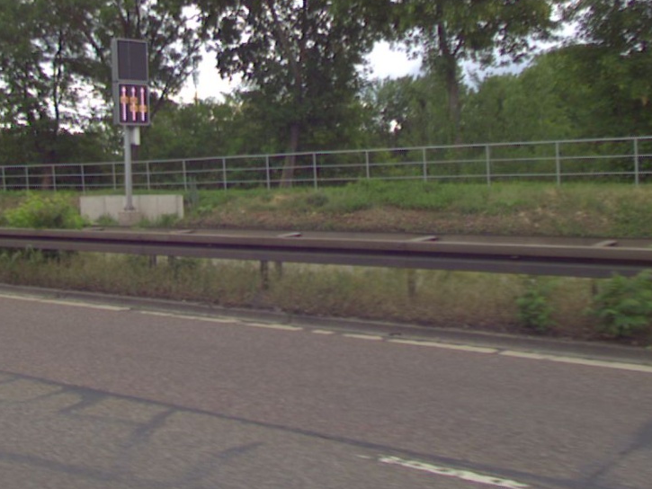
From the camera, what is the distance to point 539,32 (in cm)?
3412

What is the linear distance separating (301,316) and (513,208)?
1565cm

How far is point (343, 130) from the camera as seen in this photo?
39922mm

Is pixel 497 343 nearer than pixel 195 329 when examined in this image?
Yes

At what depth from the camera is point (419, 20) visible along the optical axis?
104 ft

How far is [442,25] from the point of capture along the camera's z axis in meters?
30.9

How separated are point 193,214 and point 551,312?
75.7ft

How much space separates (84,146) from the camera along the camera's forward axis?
151 ft

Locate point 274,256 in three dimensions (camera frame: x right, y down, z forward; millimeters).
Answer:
(-642, 141, 10843)

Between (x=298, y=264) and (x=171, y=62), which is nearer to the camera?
(x=298, y=264)

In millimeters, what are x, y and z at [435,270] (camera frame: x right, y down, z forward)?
(1121, 252, 9739)

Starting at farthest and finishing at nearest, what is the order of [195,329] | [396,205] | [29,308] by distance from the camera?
1. [396,205]
2. [29,308]
3. [195,329]

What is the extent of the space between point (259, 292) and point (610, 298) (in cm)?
410

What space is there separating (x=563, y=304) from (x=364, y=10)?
25.9 m

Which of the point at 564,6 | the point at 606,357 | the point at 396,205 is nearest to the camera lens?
the point at 606,357

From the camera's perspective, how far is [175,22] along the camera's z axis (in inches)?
1420

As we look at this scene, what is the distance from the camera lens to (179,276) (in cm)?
1224

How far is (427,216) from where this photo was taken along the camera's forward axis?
84.3 ft

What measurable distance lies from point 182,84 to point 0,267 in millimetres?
28788

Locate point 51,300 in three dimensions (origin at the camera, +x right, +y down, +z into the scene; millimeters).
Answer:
(-3860, 781, 12274)

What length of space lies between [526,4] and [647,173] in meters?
6.76

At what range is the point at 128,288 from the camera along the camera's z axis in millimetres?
12198

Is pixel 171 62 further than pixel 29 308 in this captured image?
Yes
